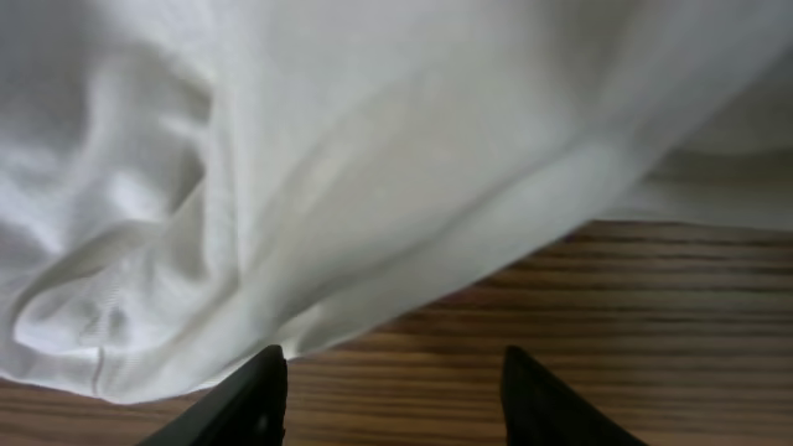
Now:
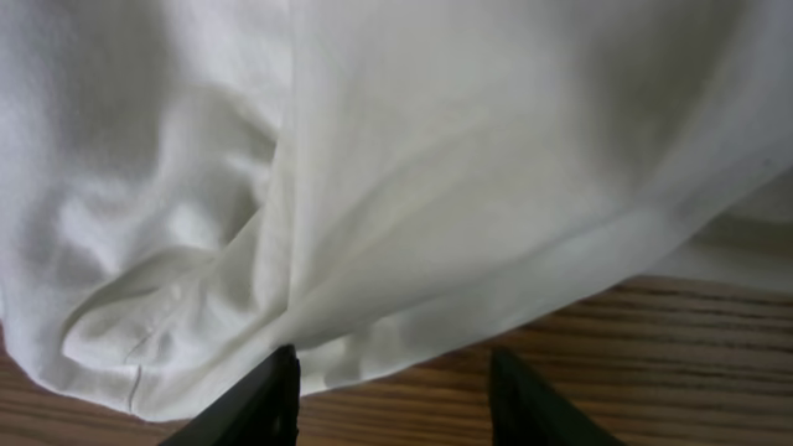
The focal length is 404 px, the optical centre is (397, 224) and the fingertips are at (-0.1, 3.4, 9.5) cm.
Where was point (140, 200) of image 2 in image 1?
[73, 170]
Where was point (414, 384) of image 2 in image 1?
[387, 349]
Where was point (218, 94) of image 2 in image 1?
[149, 53]
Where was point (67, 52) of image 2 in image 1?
out of view
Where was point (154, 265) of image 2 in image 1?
[105, 243]
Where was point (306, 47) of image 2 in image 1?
out of view
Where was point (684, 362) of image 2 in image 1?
[653, 309]
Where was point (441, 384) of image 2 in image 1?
[413, 348]
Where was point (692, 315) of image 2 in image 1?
[659, 260]
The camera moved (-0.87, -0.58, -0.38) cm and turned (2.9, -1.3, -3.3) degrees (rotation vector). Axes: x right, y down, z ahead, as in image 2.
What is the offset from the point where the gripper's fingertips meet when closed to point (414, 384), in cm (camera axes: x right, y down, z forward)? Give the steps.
Same point in image 1: (387, 349)
Lens distortion: small
With the camera's turn undone = (387, 349) rotated by (-2.9, 1.3, 3.3) degrees = (388, 371)
Disparity in x = 388 - 414 = -26 px
Pixels from centre = 388 - 397 = -9 px
Depth = (focal length × move right - pixels from centre × move ahead) / disparity = (404 × (-0.87) - (-9) × (-0.38)) / (-26) = (-351.48 - 3.42) / (-26) = -354.9 / (-26) = 13.6 cm
Right of the camera = (x - centre x) × depth / focal length = (414 - 397) × 13.6 / 404 = 0.6 cm
Down from the camera = (y - centre y) × depth / focal length = (384 - 224) × 13.6 / 404 = 5.4 cm
From the fingertips = (right, down, depth) - fingertips = (0.6, 5.4, 13.6) - (-0.1, 3.4, 9.5) = (0.7, 2.0, 4.1) cm
Would the fingertips close on that exact spot? no
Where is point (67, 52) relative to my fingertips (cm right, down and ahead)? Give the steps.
Same point in image 1: out of view, so can't triangulate
Estimated depth ≈ 7.6 cm
Right of the camera = (x - centre x) × depth / focal length = (67 - 397) × 7.6 / 404 = -6.2 cm
Down from the camera = (y - centre y) × depth / focal length = (52 - 224) × 7.6 / 404 = -3.2 cm
From the fingertips = (right, down, depth) - fingertips = (-6.2, -3.2, 7.6) - (-0.1, 3.4, 9.5) = (-6.1, -6.6, -1.9) cm
Would the fingertips close on that exact spot? no
